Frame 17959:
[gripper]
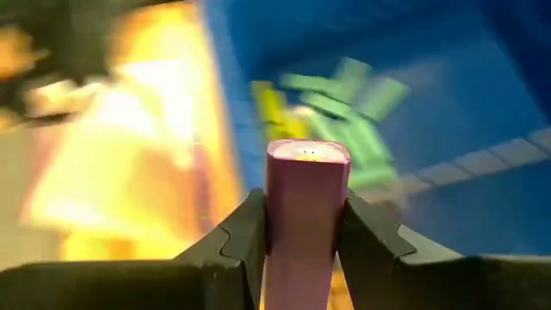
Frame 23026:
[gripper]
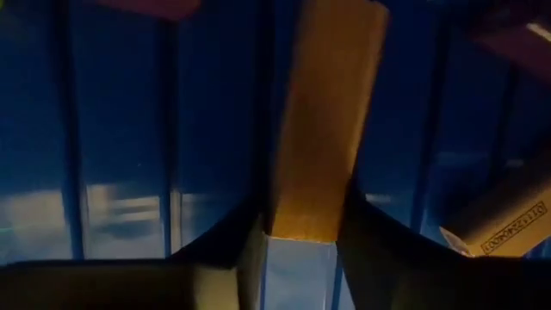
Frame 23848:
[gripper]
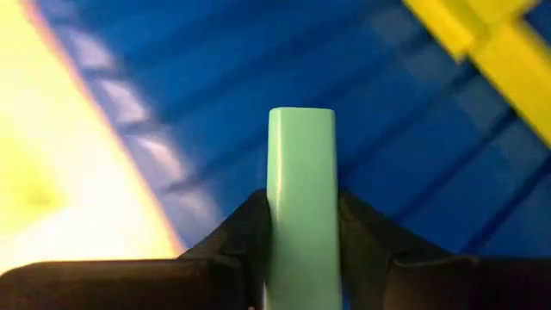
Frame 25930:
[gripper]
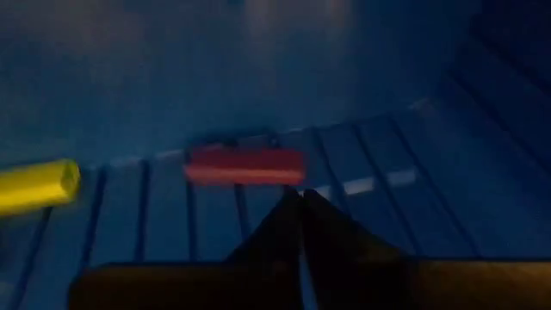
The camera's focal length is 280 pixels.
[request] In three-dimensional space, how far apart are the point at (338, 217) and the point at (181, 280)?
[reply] Roughly 2.1 in
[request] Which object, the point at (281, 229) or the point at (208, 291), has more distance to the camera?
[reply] The point at (281, 229)
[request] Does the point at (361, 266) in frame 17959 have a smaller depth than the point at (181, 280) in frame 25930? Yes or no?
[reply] No
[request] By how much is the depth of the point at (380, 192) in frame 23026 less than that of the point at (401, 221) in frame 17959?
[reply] 10.6 in
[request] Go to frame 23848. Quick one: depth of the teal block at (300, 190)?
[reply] Roughly 3.6 in
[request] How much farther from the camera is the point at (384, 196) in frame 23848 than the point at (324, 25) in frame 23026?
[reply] 1.9 in
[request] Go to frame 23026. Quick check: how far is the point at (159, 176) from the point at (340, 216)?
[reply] Roughly 2.6 in
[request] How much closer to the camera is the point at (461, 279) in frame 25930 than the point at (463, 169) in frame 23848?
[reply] 4.2 in
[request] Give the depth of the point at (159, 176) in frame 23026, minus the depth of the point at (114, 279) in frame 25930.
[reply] 2.7 in
